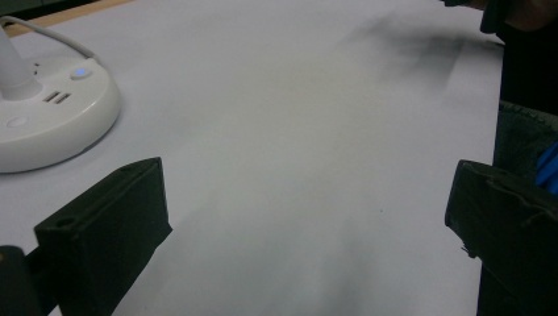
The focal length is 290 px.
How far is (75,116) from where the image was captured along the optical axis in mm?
196

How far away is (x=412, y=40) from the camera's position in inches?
14.77

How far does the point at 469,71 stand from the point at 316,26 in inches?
7.77

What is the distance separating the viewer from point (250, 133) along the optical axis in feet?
0.769

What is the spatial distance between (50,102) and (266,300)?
0.659 feet

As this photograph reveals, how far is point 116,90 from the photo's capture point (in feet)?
0.770

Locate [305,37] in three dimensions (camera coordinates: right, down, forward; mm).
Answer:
(34, -156, 367)

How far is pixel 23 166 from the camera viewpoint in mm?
186

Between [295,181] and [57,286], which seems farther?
[295,181]

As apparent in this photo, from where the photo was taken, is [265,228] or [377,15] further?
[377,15]

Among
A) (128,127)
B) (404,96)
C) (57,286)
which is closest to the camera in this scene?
(57,286)

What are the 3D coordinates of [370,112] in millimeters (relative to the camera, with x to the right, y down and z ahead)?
(84, -42, 262)

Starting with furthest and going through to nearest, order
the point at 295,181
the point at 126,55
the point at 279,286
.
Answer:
the point at 126,55 > the point at 295,181 > the point at 279,286

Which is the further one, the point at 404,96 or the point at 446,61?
the point at 446,61

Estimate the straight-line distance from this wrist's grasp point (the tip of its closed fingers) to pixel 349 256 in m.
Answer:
0.078

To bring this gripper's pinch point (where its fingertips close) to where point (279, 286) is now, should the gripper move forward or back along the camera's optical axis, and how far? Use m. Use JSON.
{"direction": "forward", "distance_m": 0.038}

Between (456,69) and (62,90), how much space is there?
38.6cm

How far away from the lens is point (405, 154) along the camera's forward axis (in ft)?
0.742

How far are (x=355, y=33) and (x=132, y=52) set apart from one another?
281 millimetres

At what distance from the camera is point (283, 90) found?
0.281 m

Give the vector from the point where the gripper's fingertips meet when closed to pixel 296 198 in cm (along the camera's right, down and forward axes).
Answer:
(0.2, 1.9, 7.9)

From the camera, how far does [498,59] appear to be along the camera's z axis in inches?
13.62

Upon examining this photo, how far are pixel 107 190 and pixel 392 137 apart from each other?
22.0 cm

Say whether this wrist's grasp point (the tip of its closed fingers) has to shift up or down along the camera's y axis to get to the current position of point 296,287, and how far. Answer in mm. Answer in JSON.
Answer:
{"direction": "down", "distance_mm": 61}

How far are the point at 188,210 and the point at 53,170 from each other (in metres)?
0.104

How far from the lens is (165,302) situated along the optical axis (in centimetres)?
14.3

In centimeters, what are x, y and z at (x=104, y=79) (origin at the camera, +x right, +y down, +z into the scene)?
(-14.0, -6.3, 22.7)
